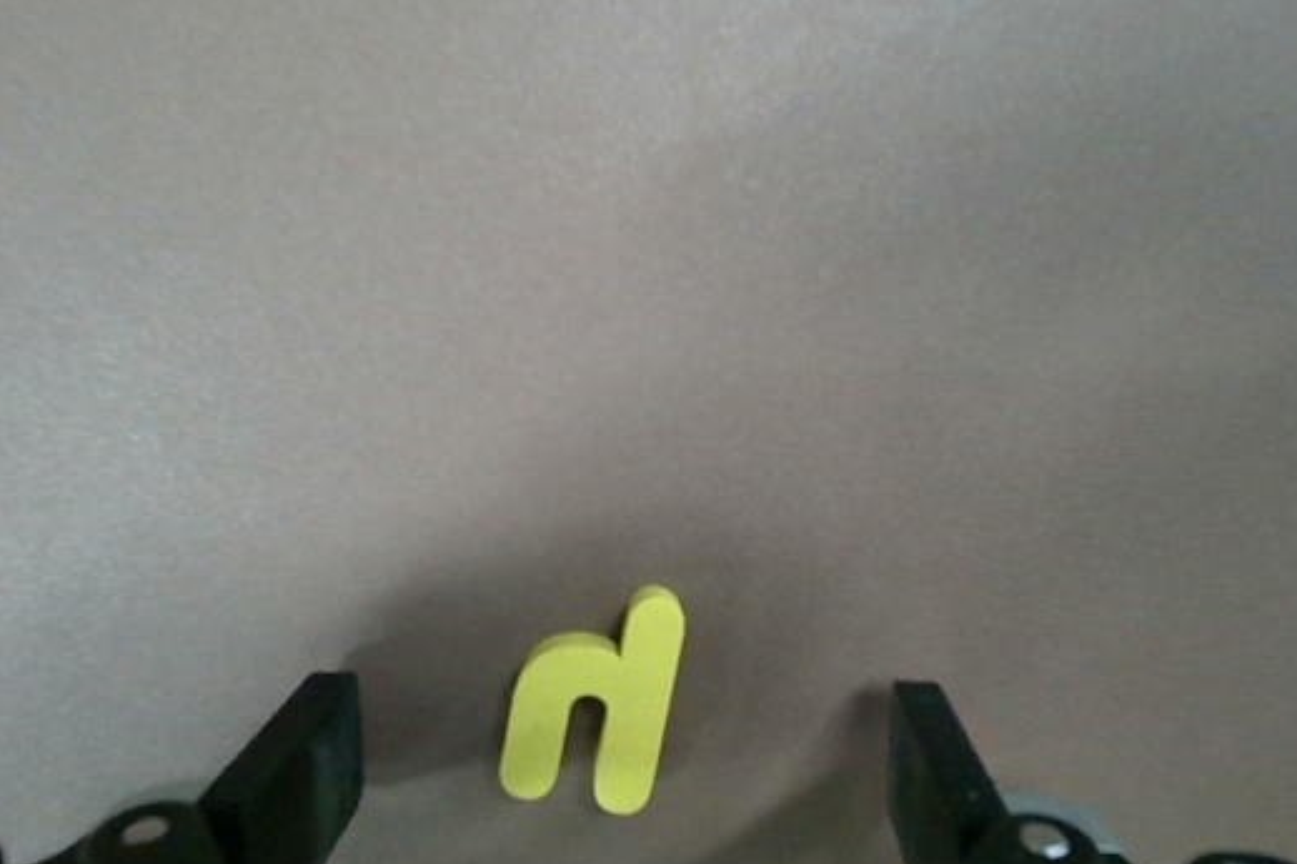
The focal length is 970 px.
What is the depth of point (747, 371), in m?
0.15
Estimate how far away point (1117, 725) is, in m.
0.16
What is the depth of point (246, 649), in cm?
14.7
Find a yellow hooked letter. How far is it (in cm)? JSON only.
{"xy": [639, 707], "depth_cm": 14.4}
